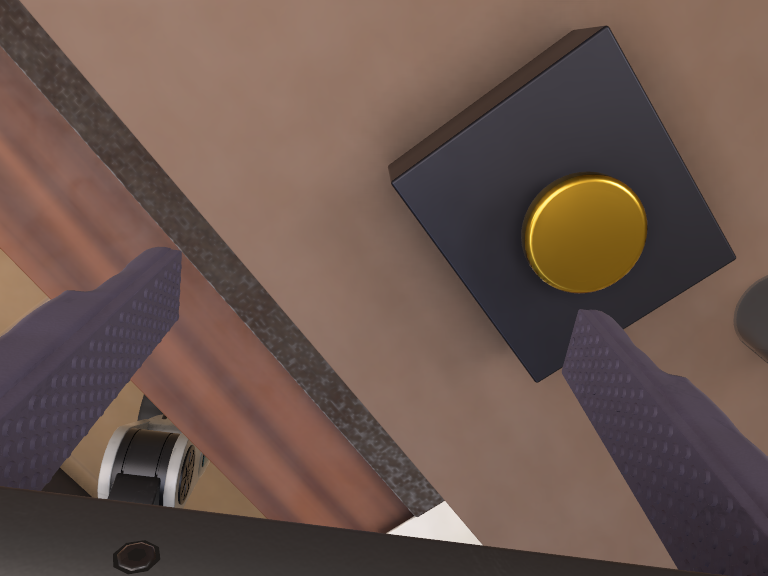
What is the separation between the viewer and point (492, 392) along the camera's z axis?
1.635 ft

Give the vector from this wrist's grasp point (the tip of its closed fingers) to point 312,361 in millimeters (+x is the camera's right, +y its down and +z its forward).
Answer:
(-53, 48, 278)

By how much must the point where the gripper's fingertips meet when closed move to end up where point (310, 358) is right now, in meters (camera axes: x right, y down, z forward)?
(-0.055, 0.046, 0.277)

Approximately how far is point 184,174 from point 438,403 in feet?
0.839

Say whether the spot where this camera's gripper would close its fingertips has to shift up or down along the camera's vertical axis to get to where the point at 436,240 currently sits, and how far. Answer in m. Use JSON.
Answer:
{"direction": "up", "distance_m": 0.038}

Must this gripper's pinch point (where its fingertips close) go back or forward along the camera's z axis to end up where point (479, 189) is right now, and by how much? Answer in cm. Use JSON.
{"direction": "forward", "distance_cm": 17.3}

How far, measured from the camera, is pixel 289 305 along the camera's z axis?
46.9 centimetres

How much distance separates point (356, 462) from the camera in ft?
1.751

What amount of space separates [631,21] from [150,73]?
31.3cm

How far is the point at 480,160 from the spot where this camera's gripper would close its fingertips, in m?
0.196

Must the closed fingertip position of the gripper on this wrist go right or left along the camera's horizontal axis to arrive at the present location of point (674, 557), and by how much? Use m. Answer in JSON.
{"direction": "right", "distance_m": 0.063}

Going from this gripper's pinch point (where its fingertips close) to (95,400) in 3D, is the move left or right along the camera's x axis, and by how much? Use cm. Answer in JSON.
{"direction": "left", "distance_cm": 6.4}

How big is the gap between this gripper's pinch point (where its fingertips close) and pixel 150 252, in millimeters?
73

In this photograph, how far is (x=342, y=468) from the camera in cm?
53.6

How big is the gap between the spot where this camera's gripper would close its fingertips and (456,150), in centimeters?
19.3

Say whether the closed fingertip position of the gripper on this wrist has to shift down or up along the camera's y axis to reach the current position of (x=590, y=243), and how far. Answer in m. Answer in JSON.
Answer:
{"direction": "up", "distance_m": 0.034}

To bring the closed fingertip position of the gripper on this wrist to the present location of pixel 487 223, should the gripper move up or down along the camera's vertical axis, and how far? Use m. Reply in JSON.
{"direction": "up", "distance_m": 0.048}

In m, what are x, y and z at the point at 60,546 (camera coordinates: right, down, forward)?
(-0.034, 0.027, 0.067)

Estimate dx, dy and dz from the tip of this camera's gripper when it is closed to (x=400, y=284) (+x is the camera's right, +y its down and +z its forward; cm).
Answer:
(1.4, -1.1, 25.7)

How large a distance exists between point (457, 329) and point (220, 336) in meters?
0.183
